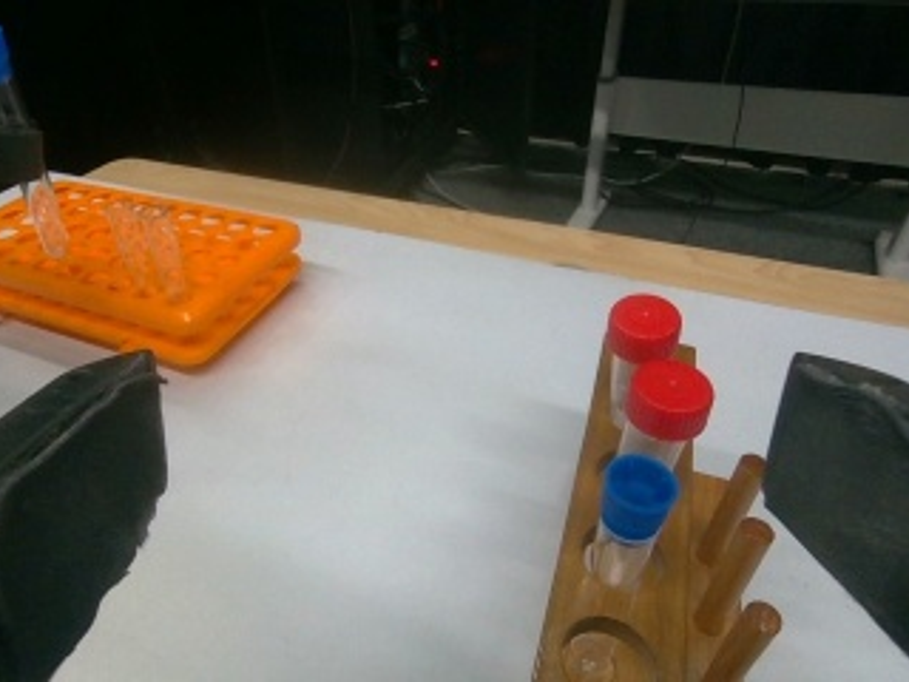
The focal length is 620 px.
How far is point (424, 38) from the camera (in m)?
2.002
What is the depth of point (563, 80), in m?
2.023
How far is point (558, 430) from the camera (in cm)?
32.5
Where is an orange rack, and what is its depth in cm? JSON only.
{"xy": [80, 294], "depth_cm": 37.4}
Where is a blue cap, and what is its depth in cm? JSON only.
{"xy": [640, 493], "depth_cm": 14.5}
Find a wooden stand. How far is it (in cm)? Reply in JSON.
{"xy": [666, 649], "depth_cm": 15.2}
